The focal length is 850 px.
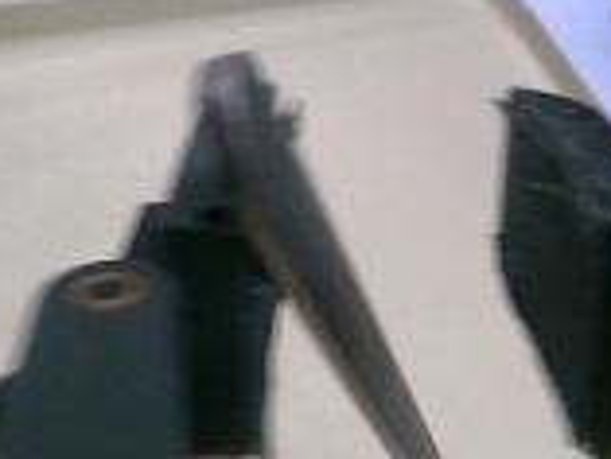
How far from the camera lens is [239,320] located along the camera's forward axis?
8.5 cm

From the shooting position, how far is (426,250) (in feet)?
0.783

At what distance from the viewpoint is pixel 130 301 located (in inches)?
2.85

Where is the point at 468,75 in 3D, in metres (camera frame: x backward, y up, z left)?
(-0.314, 0.058, -0.061)

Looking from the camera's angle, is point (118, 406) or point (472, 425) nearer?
point (118, 406)

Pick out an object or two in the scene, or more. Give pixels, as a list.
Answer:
- fork handle (321, 266)

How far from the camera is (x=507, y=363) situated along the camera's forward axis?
23.6cm

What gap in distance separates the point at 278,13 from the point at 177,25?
4.4 centimetres

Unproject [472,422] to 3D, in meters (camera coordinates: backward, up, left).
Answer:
(-0.215, -0.047, -0.042)

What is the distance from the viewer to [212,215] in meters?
0.085

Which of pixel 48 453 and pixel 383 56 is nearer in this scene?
pixel 48 453

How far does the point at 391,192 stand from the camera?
242 mm

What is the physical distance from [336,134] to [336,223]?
0.105 ft

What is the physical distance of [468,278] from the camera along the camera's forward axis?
0.245 metres

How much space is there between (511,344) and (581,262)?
6.38 inches

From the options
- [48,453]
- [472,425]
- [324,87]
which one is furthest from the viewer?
[324,87]

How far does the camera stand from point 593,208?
8.3 centimetres

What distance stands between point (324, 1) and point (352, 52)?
1.8cm
